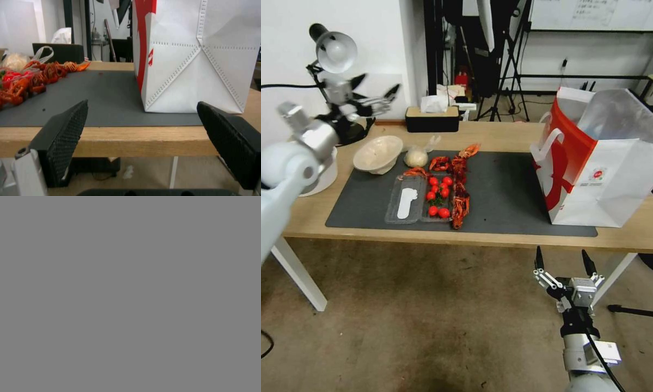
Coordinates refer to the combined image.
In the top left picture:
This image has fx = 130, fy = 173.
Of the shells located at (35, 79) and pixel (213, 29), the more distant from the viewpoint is the shells located at (35, 79).
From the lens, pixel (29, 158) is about 64 mm away.
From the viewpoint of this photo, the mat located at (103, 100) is 299 mm away.
